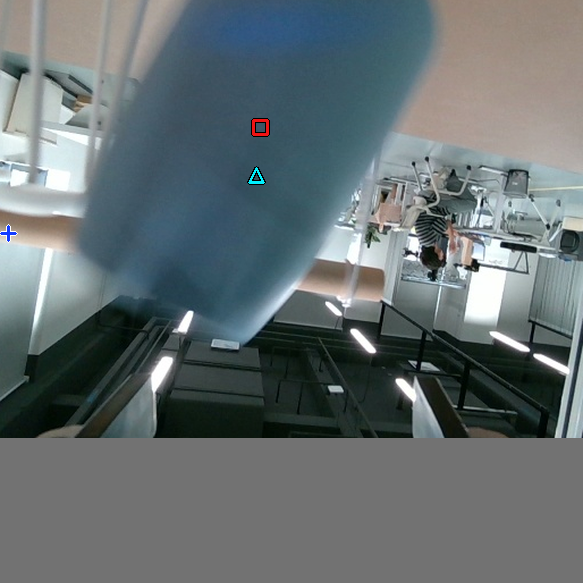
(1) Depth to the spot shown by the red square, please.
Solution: Roughly 0.100 m.
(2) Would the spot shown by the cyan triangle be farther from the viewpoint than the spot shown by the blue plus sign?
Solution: Nope.
